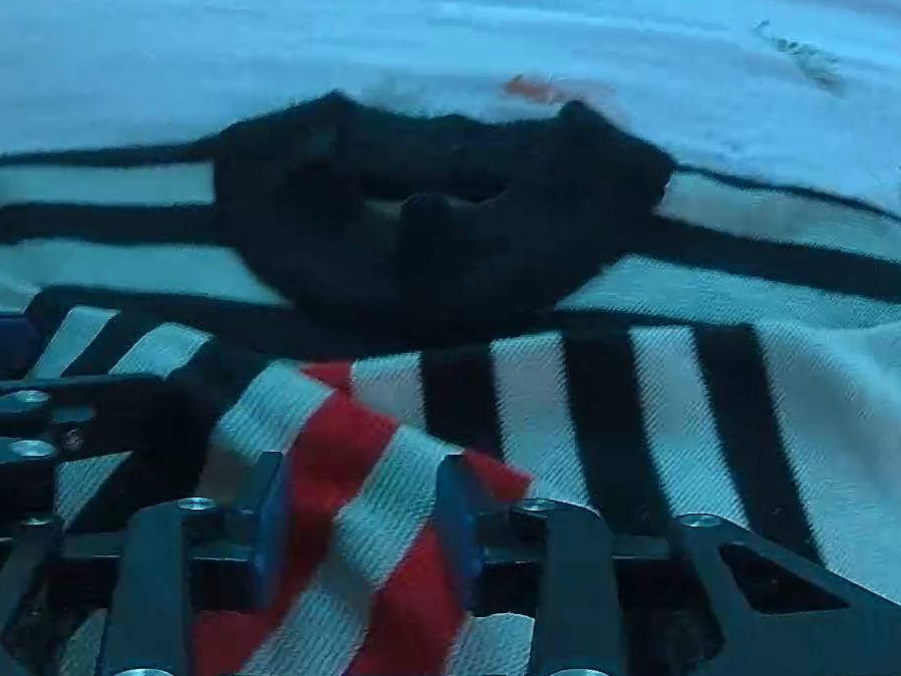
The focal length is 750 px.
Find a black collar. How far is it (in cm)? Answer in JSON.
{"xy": [445, 220], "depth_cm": 23.5}
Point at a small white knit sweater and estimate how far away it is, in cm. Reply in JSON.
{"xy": [891, 441], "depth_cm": 15.9}
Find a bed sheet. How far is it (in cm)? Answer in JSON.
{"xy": [264, 4], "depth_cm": 36.2}
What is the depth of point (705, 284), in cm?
21.4
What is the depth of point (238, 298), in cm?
23.2
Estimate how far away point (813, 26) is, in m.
0.31
